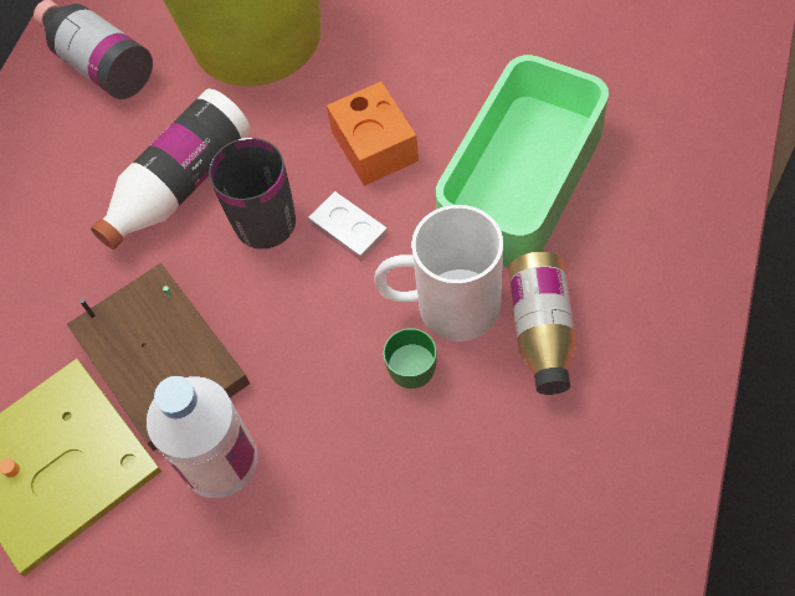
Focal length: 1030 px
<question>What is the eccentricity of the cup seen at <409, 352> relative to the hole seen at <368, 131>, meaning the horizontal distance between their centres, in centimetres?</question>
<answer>24.0</answer>
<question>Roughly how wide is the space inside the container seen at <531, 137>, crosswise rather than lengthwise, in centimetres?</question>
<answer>9.2</answer>
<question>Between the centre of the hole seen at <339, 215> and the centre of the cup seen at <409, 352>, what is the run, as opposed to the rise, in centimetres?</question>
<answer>17.5</answer>
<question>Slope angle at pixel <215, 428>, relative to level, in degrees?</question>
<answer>55</answer>
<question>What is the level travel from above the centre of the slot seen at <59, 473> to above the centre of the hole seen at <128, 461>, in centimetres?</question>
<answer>6.2</answer>
